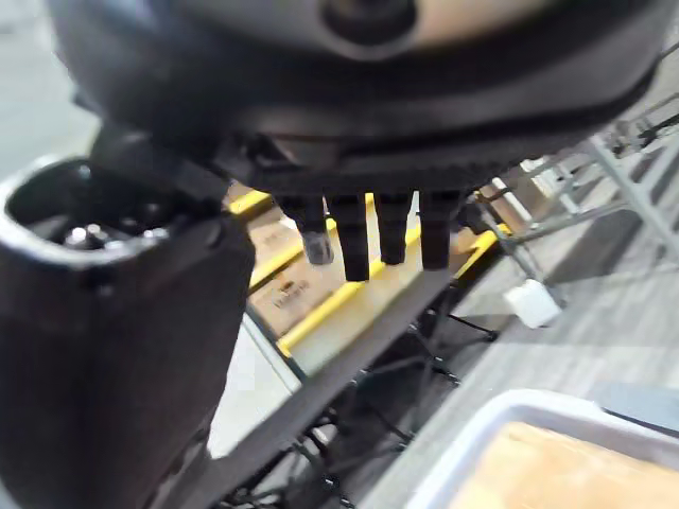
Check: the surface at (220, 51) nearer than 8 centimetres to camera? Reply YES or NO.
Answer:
YES.
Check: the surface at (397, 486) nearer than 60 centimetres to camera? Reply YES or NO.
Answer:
NO.
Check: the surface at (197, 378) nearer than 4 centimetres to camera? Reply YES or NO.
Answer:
NO.
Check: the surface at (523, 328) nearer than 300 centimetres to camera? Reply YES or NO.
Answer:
YES.
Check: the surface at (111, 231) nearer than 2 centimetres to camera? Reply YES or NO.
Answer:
NO.
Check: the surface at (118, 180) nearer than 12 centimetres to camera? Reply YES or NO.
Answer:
YES.
